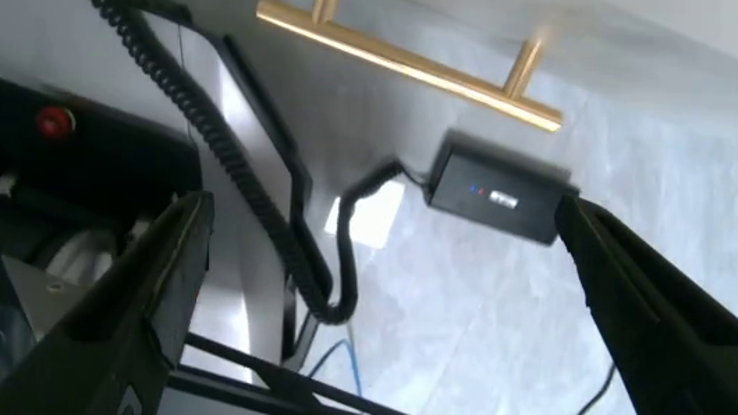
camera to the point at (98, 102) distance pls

406 mm

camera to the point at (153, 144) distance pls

425 mm

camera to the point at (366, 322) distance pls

823 mm

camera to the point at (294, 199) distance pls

461 mm

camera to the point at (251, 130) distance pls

420 mm

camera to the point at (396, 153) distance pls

694 mm

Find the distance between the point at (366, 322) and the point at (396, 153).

322 mm

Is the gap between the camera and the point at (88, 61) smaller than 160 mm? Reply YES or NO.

NO

